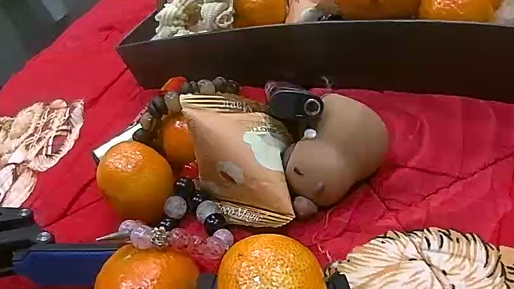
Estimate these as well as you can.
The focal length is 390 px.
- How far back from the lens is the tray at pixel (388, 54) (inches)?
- 6.5 in
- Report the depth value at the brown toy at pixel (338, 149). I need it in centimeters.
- 13.9 cm
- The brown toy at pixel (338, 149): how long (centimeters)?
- 4.8 cm
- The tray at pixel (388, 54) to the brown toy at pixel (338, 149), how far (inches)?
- 2.4 in
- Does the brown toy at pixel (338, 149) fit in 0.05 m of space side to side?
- yes
